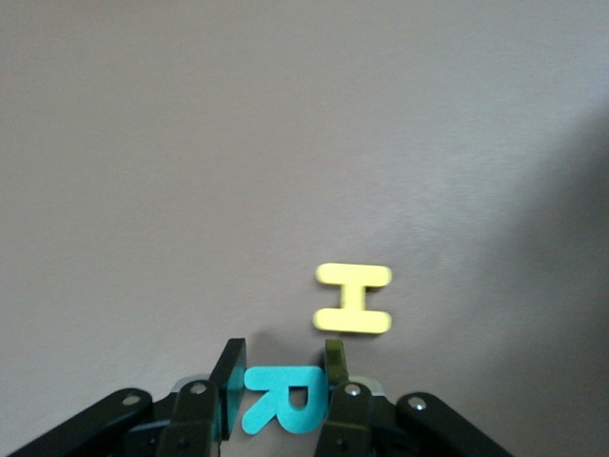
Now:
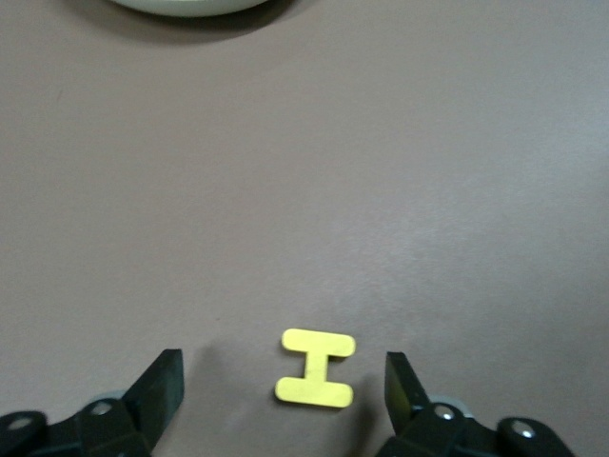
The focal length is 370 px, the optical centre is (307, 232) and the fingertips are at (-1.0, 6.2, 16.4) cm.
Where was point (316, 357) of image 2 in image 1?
[352, 288]
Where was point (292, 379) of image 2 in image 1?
[330, 310]
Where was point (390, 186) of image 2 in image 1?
[420, 112]
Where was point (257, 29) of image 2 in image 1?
out of view
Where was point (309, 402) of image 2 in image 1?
[348, 330]
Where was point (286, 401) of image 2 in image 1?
[326, 330]
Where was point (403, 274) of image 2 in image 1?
[437, 203]
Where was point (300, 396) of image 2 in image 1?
[338, 325]
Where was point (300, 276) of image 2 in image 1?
[332, 213]
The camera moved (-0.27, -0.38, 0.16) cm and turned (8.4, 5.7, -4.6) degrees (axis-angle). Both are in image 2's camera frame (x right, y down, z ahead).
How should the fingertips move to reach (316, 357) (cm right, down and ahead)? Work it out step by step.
Match in image 1: (352, 288)
Lens distortion: small
Corrected for the turn = (352, 288) rotated by (-8.4, -5.7, 4.6) degrees = (309, 347)
Parallax in y = 347 - 357 = -10 px
Pixels from centre = 347 - 232 = 115 px
Depth = (focal length × move down - pixels from centre × move ahead) / parallax = (370 × (-0.38) - 115 × 0.16) / (-10) = (-140.6 - 18.4) / (-10) = -159 / (-10) = 15.9 cm
Right of the camera = (x - centre x) × depth / focal length = (316 - 307) × 15.9 / 370 = 0.4 cm
Down from the camera = (y - centre y) × depth / focal length = (357 - 232) × 15.9 / 370 = 5.4 cm
Offset = (right, down, depth) - fingertips = (0.4, 5.4, 15.9) - (-1.0, 6.2, 16.4) = (1.4, -0.8, -0.5) cm
Between the fingers? yes
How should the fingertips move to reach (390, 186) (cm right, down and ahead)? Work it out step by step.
Match in image 1: (420, 112)
Lens distortion: small
Corrected for the turn = (420, 112) rotated by (-8.4, -5.7, 4.6) degrees = (384, 179)
Parallax in y = 179 - 186 = -7 px, too small to triangulate
Estimated depth ≈ 20.4 cm
Right of the camera = (x - centre x) × depth / focal length = (390 - 307) × 20.4 / 370 = 4.6 cm
Down from the camera = (y - centre y) × depth / focal length = (186 - 232) × 20.4 / 370 = -2.5 cm
Offset = (right, down, depth) - fingertips = (4.6, -2.5, 20.4) - (-1.0, 6.2, 16.4) = (5.6, -8.7, 4.0) cm
Between the fingers? no
